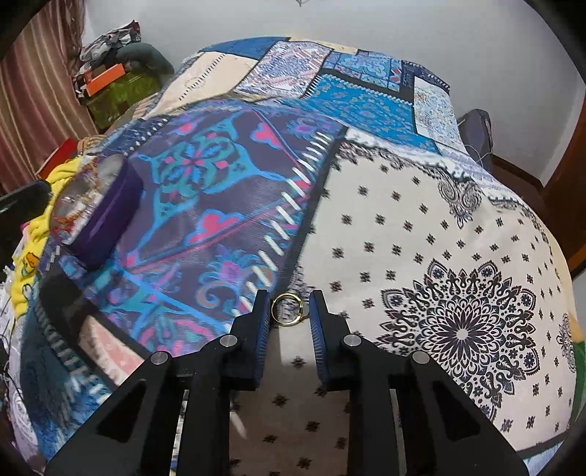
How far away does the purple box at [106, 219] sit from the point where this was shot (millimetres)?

128

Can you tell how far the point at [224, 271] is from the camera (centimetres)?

13.6

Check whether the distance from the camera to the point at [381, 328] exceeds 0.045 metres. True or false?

true

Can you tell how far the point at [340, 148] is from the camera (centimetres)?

16.7

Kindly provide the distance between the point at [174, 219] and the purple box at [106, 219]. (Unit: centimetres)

5.6

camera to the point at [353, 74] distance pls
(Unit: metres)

0.412

